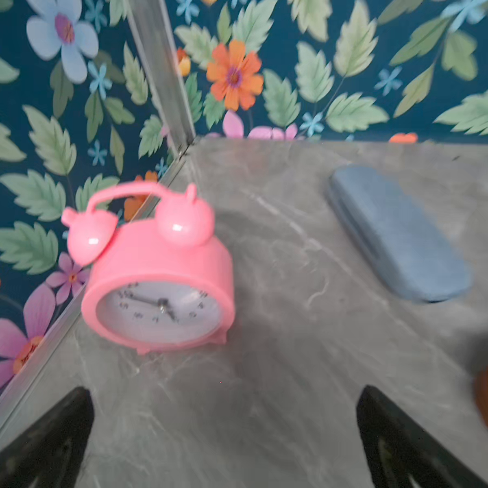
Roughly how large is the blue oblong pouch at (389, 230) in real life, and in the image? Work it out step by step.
Real size ≈ 15.0 cm
Edges: (337, 169), (447, 299)
Apparent size = √((447 − 337)² + (299 − 169)²) = 170 px
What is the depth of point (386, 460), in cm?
8.0
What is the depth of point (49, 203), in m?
0.301
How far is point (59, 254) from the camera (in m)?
0.315
